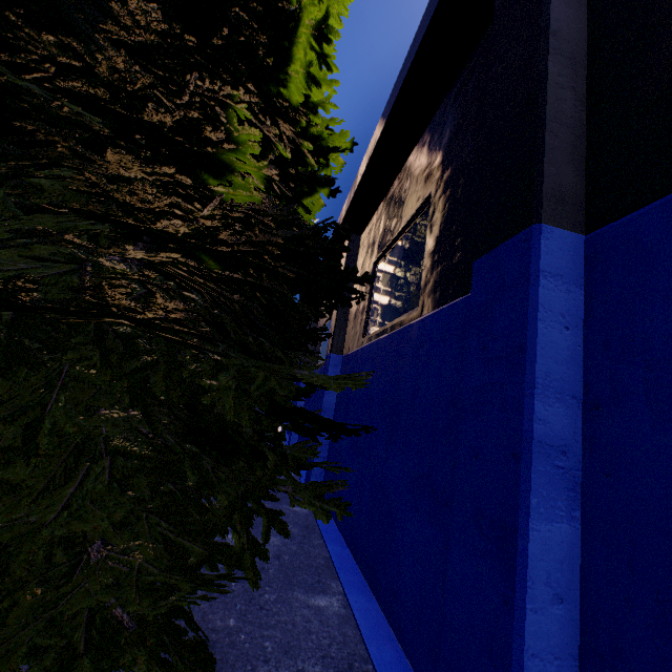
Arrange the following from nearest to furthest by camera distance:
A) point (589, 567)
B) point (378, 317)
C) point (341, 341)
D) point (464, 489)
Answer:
point (589, 567) → point (464, 489) → point (378, 317) → point (341, 341)

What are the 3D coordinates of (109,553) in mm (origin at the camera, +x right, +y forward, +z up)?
(-1515, 2250, -1459)

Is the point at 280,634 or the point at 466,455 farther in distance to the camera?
the point at 280,634

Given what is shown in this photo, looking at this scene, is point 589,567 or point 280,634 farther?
point 280,634

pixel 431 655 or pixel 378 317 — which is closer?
pixel 431 655

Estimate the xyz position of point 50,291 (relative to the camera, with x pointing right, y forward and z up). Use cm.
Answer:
(-257, 303, 40)

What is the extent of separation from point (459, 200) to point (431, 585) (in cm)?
574

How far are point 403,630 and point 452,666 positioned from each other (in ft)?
7.31

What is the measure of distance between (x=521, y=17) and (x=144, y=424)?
6.14 meters

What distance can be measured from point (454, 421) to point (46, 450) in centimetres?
430

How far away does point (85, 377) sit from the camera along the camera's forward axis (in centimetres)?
331

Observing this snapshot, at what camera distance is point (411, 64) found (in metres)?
6.73

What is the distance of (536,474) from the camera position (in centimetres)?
258

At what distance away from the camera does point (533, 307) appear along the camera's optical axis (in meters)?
2.86

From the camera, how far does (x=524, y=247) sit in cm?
308

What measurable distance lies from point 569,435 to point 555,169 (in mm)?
2395

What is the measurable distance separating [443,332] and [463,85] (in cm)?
495

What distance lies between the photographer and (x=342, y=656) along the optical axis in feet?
14.6

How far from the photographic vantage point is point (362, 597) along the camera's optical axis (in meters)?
5.85

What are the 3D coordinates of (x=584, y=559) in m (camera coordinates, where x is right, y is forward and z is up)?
(1.85, 2.51, -1.67)

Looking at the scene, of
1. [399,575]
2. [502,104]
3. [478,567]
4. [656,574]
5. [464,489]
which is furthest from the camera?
[399,575]

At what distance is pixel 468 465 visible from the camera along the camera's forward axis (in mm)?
3254

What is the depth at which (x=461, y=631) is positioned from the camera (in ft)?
9.55
